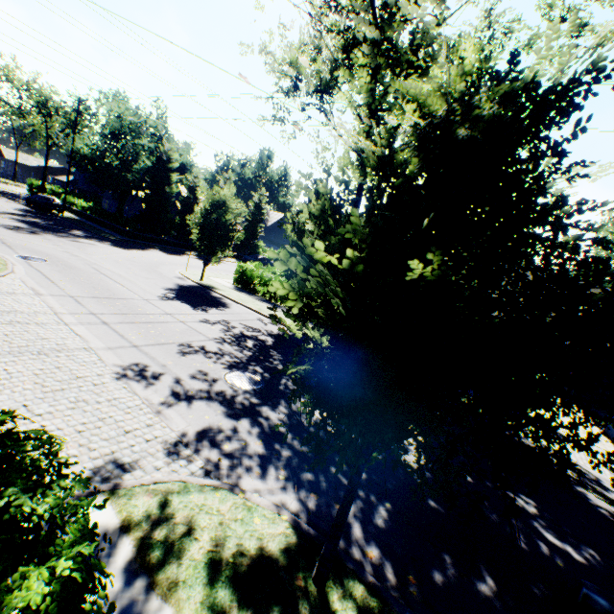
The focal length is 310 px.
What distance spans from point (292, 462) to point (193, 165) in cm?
4097

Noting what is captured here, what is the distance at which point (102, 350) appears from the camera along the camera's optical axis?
315 inches

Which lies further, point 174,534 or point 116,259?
point 116,259

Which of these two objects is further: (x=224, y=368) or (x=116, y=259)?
(x=116, y=259)

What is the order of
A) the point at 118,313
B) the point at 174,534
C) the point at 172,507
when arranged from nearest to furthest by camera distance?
1. the point at 174,534
2. the point at 172,507
3. the point at 118,313

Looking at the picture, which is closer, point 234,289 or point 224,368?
point 224,368

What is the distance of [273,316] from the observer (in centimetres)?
396

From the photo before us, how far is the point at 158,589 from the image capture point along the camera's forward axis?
3.31m

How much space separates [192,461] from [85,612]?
11.1 feet

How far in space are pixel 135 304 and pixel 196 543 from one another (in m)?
10.5

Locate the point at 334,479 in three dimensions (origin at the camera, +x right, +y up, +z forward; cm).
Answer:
(53, -332, 593)

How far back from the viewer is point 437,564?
4.76m

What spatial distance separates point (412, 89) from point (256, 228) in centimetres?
4501

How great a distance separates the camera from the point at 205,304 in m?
15.5

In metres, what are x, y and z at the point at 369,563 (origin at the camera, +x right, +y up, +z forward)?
(0.91, -3.72, 4.45)

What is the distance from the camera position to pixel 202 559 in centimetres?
373

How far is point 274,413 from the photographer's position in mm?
7504

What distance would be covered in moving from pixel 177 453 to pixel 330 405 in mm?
3798

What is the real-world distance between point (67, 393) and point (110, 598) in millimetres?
4084

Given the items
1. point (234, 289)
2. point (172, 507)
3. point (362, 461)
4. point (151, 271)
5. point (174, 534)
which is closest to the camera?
point (362, 461)

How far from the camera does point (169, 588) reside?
3.35 meters

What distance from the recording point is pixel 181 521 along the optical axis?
412 centimetres

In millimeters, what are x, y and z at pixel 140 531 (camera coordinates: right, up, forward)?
(-2078, -2808, 3832)
